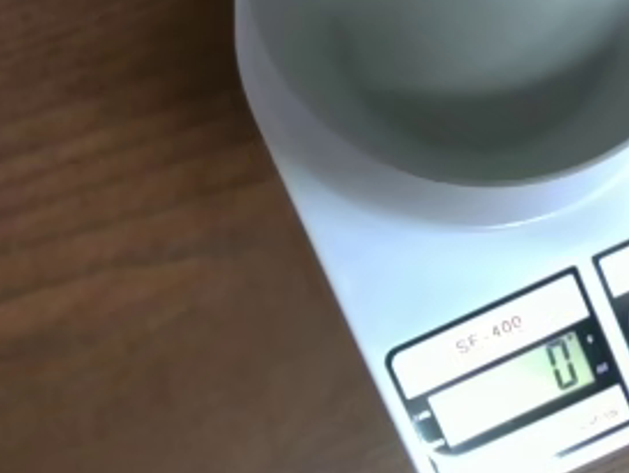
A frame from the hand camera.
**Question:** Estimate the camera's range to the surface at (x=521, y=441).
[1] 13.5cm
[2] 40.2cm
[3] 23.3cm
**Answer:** 3

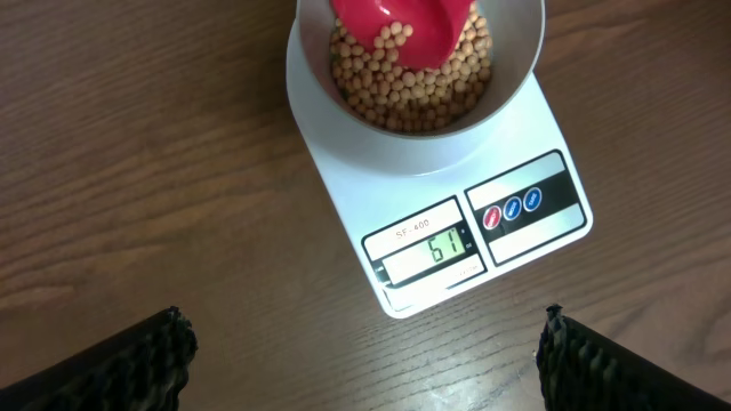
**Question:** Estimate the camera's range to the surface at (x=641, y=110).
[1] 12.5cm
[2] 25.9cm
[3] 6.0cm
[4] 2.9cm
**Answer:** 2

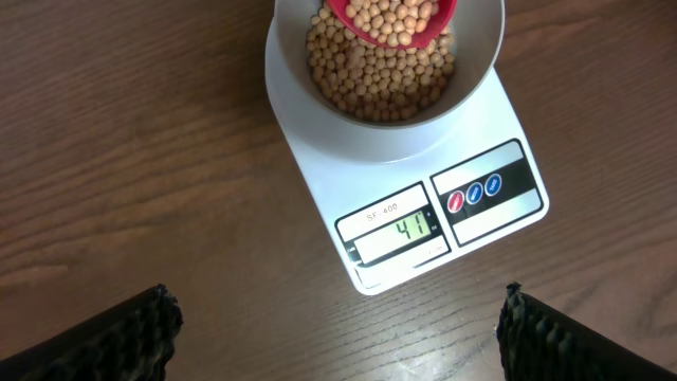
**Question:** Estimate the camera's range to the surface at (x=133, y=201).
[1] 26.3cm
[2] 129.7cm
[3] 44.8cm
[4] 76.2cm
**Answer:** 1

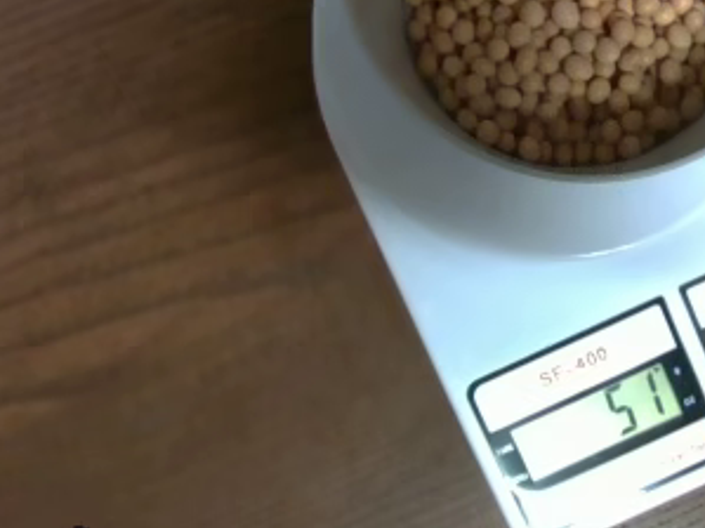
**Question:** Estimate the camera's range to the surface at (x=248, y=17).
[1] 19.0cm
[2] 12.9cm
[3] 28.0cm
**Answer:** 3

